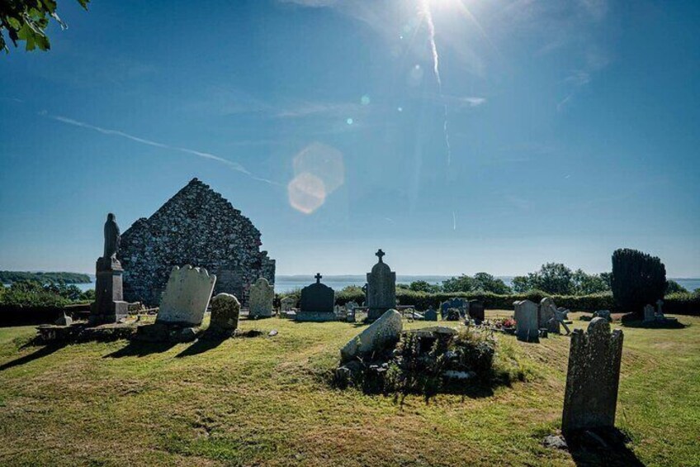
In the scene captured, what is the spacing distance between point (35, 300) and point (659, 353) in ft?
89.8

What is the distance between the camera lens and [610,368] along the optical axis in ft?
19.7

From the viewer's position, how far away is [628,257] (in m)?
29.0

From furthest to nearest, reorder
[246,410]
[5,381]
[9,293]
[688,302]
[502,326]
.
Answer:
[688,302]
[9,293]
[502,326]
[5,381]
[246,410]

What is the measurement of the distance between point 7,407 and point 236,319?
5.65 metres

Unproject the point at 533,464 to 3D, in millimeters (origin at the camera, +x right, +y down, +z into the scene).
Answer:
(2309, 2906, 4703)

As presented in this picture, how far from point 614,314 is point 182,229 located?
102ft

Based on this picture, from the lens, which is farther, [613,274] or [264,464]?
[613,274]

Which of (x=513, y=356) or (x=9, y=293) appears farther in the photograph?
(x=9, y=293)

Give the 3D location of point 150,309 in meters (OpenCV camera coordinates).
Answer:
(-9.15, 3.49, 17.17)

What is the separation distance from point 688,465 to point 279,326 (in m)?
10.9

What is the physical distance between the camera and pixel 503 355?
8719 millimetres

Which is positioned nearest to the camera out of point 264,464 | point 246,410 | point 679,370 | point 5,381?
point 264,464

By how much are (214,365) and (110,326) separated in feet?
17.4

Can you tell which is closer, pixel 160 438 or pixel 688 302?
pixel 160 438

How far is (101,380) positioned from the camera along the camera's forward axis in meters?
7.82

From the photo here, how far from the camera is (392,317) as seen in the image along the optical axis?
9117mm

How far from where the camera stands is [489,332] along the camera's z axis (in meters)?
9.98

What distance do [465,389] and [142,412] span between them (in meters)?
5.88

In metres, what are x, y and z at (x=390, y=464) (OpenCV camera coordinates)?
(0.50, 2.88, 4.68)

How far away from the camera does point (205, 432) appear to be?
5.62 meters

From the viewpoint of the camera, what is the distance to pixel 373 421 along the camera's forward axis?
591 cm

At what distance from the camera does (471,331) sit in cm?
916
